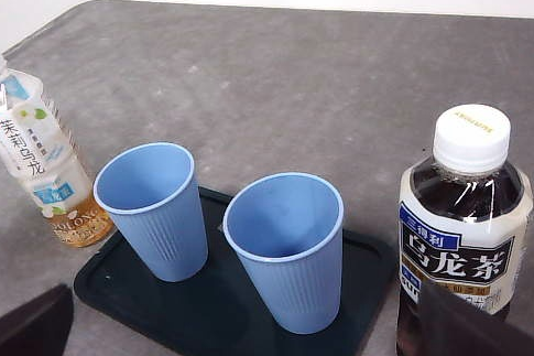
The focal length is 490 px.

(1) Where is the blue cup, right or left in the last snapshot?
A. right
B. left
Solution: B.
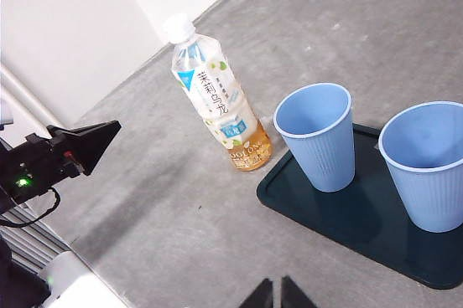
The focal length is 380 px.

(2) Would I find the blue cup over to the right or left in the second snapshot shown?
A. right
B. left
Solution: A.
